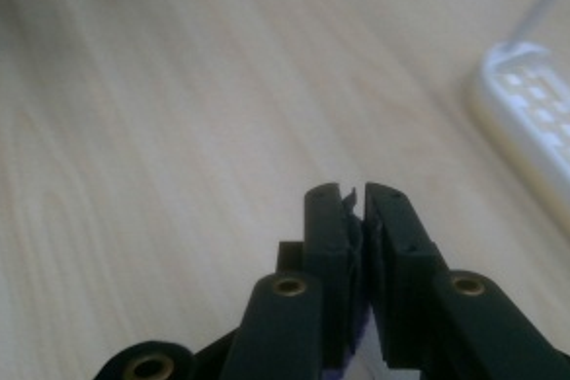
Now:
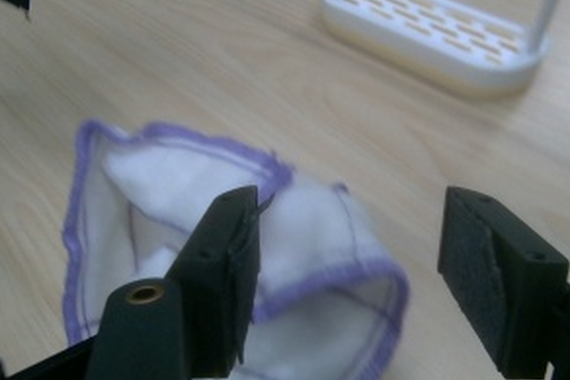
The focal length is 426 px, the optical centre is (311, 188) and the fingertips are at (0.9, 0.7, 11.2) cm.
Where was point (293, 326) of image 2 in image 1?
out of view
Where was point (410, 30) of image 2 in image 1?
[563, 158]
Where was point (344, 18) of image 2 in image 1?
[497, 107]
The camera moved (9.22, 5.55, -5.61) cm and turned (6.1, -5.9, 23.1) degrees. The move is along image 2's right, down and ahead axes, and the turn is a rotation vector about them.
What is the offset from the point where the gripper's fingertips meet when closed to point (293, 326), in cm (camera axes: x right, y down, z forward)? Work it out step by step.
In image 1: out of view, so can't triangulate
Estimated depth: about 17.4 cm
Right of the camera = (x - centre x) * depth / focal length = (293 - 311) * 17.4 / 426 = -0.7 cm
Down from the camera = (y - centre y) * depth / focal length = (326 - 188) * 17.4 / 426 = 5.6 cm
From the fingertips = (right, down, depth) - fingertips = (-0.7, 5.6, 17.4) - (0.9, 0.7, 11.2) = (-1.6, 4.9, 6.2) cm
Would closing now pinch that exact spot? no
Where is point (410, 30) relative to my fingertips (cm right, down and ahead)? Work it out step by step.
In image 1: (563, 158)
Lens distortion: small
Without the rotation = (563, 158) rotated by (-6.1, 5.9, -23.1) degrees = (595, 91)
Shift in x = 595 - 410 = 185 px
Pixels from centre = 595 - 311 = 284 px
Depth = (focal length * move right - pixels from centre * move ahead) / shift = (426 * 9.22 - 284 * (-5.61)) / 185 = (3927.72 - (-1593.24)) / 185 = 5520.96 / 185 = 29.8 cm
Right of the camera: about 7.0 cm
Down from the camera: about -11.2 cm
From the fingertips = (right, down, depth) - fingertips = (7.0, -11.2, 29.8) - (0.9, 0.7, 11.2) = (6.1, -11.9, 18.6) cm
Would closing now pinch that exact spot? no
